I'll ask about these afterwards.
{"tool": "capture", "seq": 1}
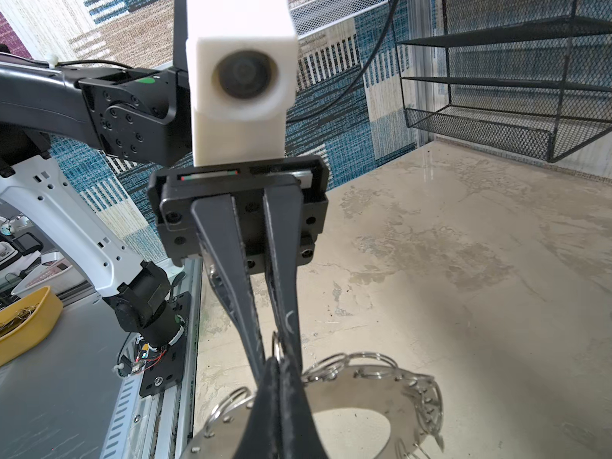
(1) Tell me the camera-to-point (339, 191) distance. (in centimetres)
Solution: 70.5 centimetres
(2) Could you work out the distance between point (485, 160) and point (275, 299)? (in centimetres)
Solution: 65.8 centimetres
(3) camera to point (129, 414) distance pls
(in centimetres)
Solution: 36.8 centimetres
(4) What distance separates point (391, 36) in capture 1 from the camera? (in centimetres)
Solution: 66.7 centimetres
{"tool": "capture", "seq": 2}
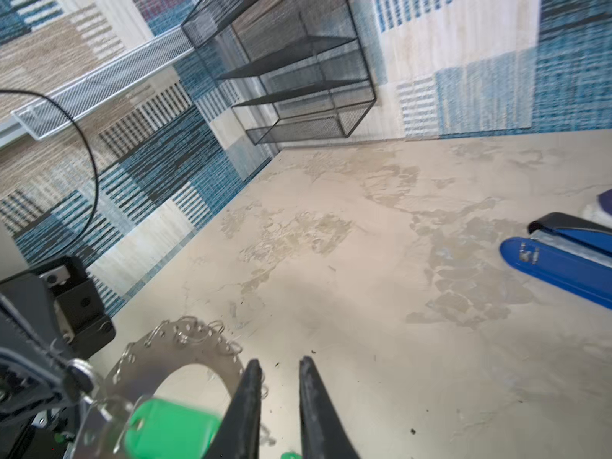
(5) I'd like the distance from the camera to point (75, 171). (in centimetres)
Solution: 52.6 centimetres
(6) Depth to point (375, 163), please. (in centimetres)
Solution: 54.1 centimetres
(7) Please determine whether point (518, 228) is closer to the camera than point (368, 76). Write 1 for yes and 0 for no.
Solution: 1
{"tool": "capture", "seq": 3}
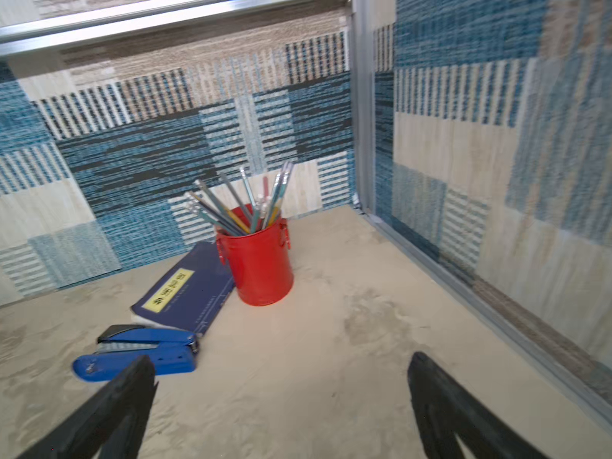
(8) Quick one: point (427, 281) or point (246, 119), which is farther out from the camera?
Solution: point (246, 119)
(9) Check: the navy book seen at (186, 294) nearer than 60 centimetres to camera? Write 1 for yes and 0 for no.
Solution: 1
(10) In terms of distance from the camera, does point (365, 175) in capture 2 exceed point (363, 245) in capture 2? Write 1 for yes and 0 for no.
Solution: 1
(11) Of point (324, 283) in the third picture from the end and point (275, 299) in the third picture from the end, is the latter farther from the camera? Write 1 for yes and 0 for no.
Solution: 0
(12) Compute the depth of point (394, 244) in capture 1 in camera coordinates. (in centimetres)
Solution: 48.8 centimetres
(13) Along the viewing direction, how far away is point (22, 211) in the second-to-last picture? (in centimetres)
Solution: 47.9 centimetres
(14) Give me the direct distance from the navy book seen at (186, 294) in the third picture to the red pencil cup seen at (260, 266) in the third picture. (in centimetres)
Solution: 14.6 centimetres
